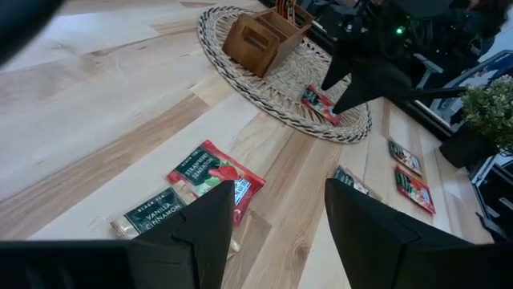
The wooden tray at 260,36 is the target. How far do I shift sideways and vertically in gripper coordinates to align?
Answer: Left 0.3 inches, then up 3.0 inches.
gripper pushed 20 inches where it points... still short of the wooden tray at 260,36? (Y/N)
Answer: N.
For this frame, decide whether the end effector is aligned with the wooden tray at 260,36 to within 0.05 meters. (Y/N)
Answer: N.
